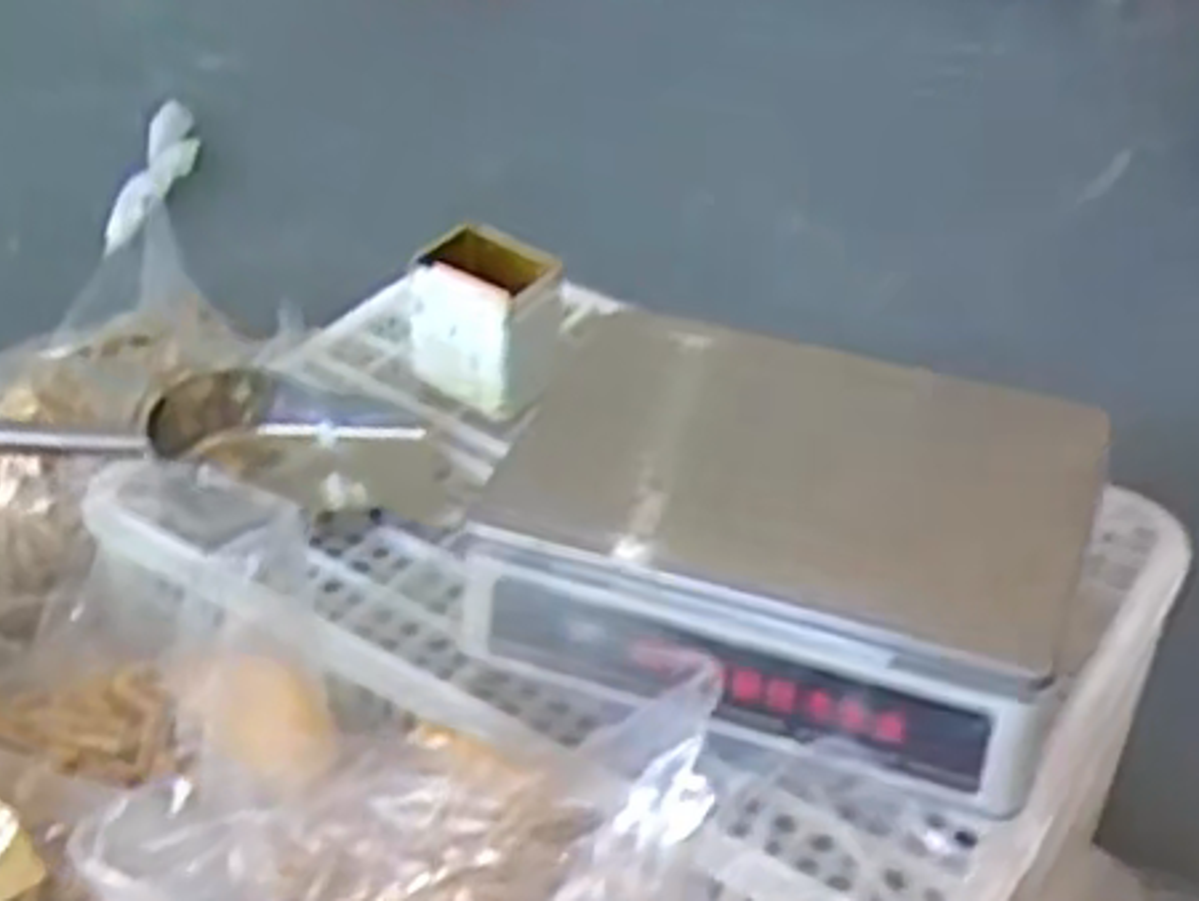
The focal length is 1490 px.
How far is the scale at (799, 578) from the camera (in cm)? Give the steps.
Opposite edges: (481, 489), (1068, 615)
True span ≈ 33.6 cm
Apparent span = √((1068 - 481)² + (615 - 489)²) = 600 px
Depth = focal length × true span / apparent span = 1490 × 33.6 / 600 = 83.4 cm
